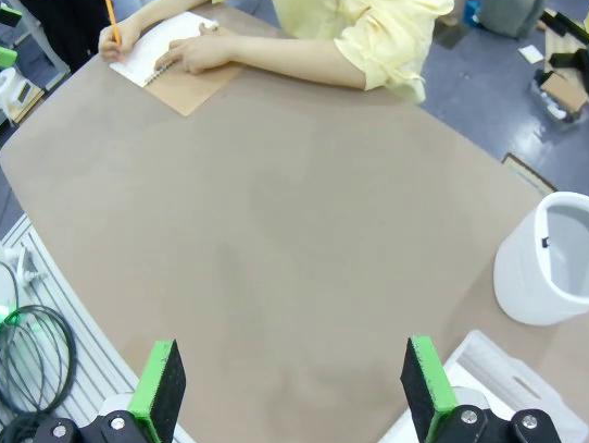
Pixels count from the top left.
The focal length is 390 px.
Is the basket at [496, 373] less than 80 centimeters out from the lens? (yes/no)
yes
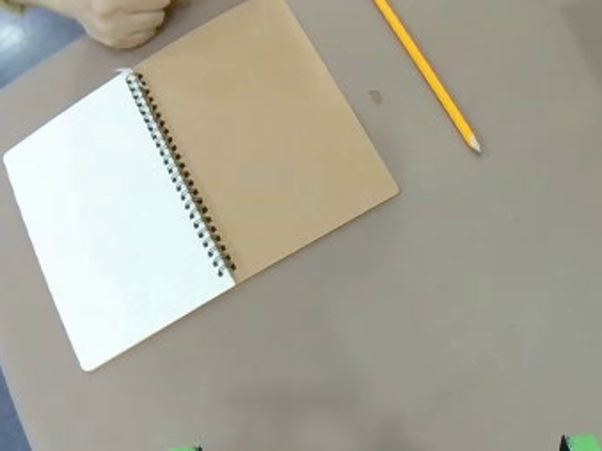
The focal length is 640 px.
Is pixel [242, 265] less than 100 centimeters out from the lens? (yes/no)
yes
